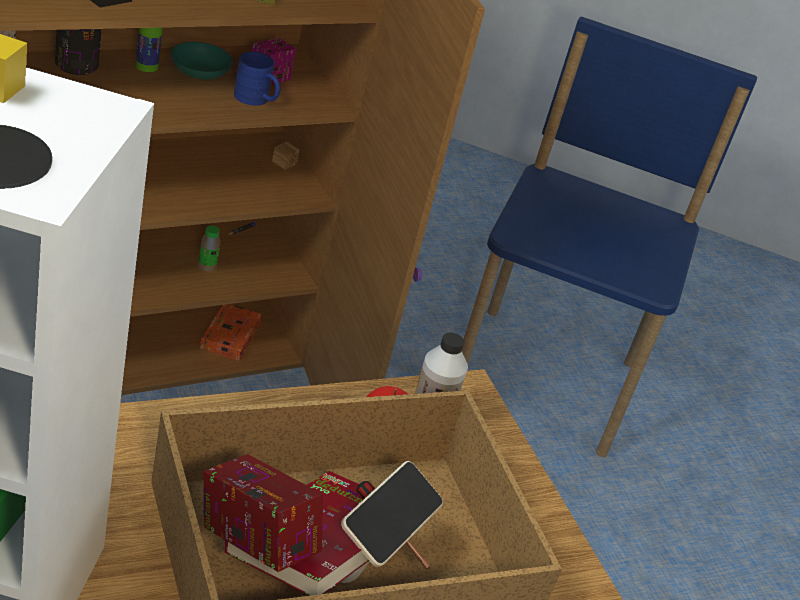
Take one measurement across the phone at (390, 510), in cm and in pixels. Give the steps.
Actual size ~ 7.0 cm
Edges: (372, 491), (412, 535)
Apparent size = sqrt((412 - 372)**2 + (535 - 491)**2) = 59 px
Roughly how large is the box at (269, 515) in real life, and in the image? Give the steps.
Actual size ~ 15.0 cm
Edges: (203, 481), (321, 543)
Apparent size = sqrt((321 - 203)**2 + (543 - 481)**2) = 133 px
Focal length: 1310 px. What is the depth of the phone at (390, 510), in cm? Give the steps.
Depth = focal length * actual size / apparent size = 1310 * 7.0 / 59 = 155.4 cm
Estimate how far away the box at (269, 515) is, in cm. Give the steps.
Depth = focal length * actual size / apparent size = 1310 * 15.0 / 133 = 147.7 cm
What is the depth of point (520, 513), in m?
1.548
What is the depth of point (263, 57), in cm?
265.3
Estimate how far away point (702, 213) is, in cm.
401.2
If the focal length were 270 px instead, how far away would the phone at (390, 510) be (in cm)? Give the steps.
Depth = focal length * actual size / apparent size = 270 * 7.0 / 59 = 32.0 cm
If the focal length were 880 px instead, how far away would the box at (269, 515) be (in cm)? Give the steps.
Depth = focal length * actual size / apparent size = 880 * 15.0 / 133 = 99.2 cm
